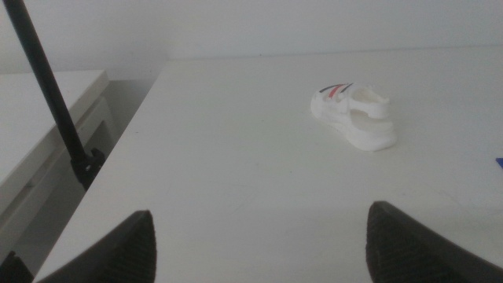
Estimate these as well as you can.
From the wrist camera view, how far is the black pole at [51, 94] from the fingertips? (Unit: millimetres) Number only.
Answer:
411
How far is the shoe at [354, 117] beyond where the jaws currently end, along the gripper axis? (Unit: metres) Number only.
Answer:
0.293
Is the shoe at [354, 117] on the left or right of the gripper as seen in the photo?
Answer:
right
